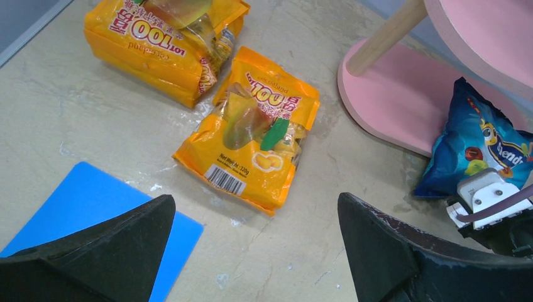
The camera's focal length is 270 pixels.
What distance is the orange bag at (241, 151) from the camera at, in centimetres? I'd say 29.3 centimetres.
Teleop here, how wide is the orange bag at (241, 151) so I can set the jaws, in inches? It's about 4.4 inches across.
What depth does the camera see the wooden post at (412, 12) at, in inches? Maybe 11.6 inches.
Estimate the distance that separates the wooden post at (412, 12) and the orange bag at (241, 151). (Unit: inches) About 9.5 inches apart.
